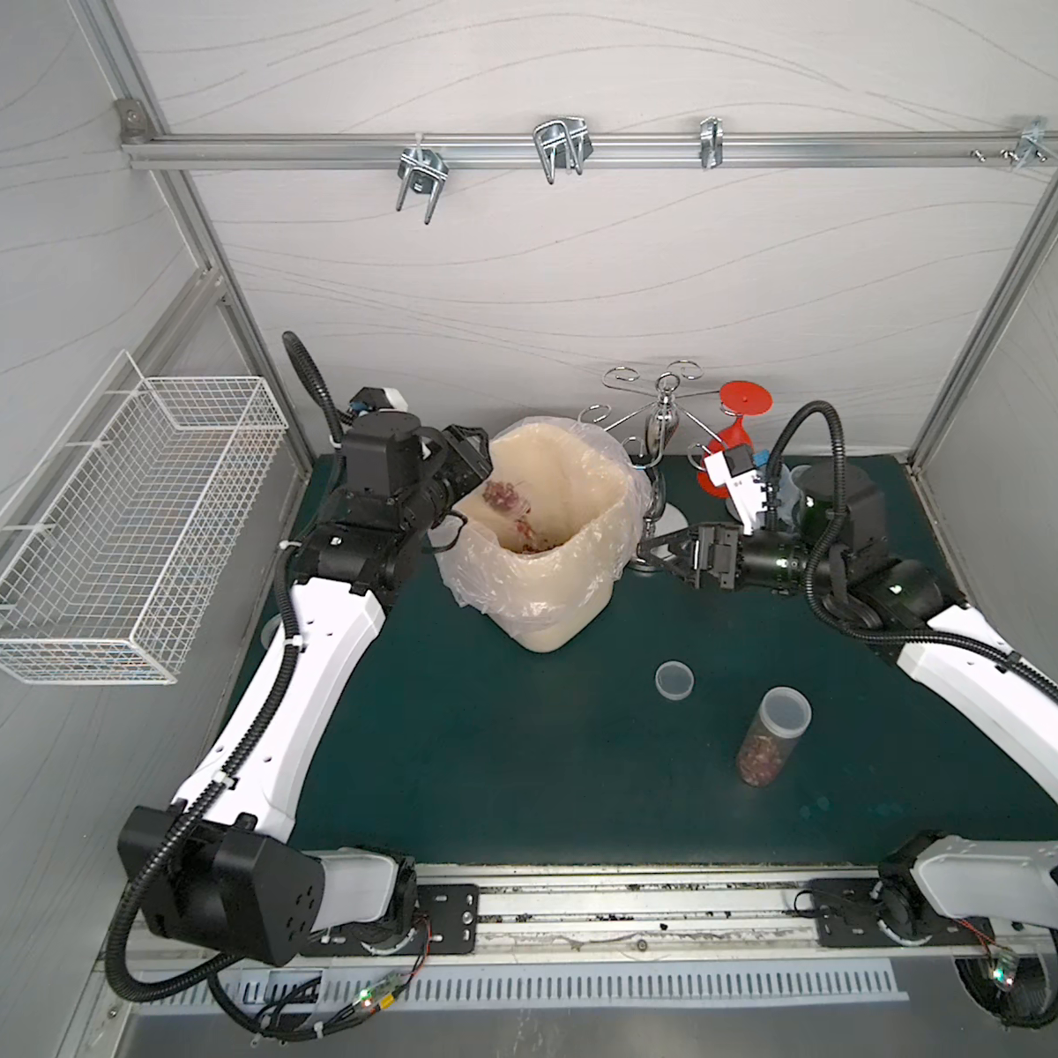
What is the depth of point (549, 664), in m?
0.96
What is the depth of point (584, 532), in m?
0.80
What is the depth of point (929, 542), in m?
1.13
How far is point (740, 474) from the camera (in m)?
0.64
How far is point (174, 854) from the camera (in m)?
0.42
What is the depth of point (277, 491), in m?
0.77
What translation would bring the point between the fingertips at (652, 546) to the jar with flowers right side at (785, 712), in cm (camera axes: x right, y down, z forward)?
15.6, 19.3, 4.2
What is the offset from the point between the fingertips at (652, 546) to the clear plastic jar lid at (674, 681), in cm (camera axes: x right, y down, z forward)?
5.5, 20.9, 24.8
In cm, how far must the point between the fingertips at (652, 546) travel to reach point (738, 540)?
10.7
